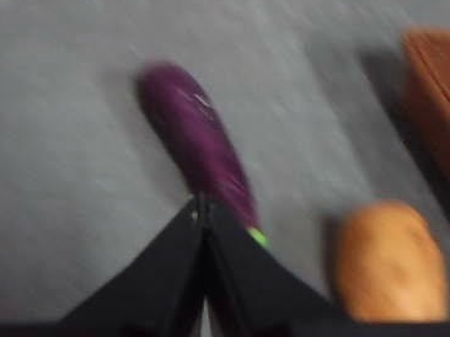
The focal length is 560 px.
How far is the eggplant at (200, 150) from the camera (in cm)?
38.0
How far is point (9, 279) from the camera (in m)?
0.29
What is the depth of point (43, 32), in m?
0.43
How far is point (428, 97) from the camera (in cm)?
46.6
